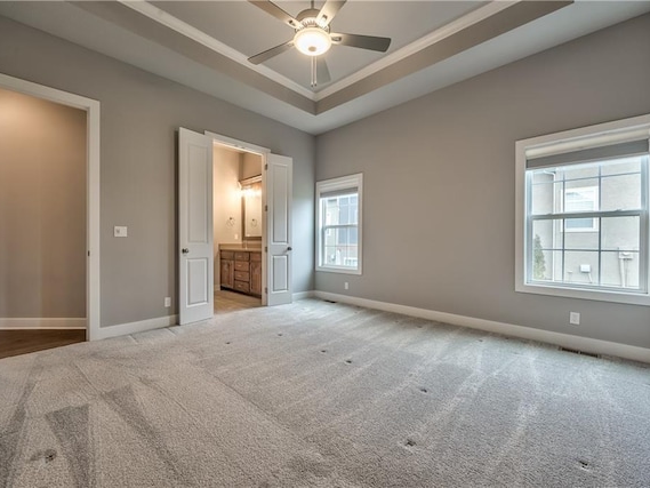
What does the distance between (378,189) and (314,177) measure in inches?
57.9

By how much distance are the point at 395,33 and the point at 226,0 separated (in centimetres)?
179

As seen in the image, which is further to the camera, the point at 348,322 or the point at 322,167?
the point at 322,167

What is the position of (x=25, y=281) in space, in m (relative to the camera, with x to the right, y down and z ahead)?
(-3.66, 0.46, 3.58)

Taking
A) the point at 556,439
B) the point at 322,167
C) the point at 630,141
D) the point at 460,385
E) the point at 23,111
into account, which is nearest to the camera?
the point at 556,439

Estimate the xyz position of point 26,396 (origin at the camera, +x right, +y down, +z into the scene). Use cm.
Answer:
(-204, 104, 200)

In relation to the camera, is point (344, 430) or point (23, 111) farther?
point (23, 111)

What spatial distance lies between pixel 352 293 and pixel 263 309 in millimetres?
1503

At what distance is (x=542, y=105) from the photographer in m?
3.29

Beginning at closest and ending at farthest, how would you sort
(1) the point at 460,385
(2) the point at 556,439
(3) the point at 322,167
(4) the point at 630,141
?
1. (2) the point at 556,439
2. (1) the point at 460,385
3. (4) the point at 630,141
4. (3) the point at 322,167

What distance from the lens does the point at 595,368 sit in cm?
262

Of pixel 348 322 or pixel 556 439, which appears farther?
pixel 348 322

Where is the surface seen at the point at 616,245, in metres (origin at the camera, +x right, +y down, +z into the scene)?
(2.81, 0.01, 3.00)

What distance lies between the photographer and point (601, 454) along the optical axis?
5.17ft

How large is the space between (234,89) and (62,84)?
1.82 meters

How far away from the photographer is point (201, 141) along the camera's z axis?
3.97 metres

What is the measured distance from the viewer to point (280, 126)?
5.14 meters

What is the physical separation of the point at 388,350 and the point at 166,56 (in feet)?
12.7

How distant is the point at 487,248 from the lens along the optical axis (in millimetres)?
3679

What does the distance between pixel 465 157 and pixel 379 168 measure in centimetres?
128

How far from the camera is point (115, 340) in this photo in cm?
315

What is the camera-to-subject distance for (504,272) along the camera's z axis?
3546 millimetres

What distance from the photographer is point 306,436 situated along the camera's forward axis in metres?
1.66
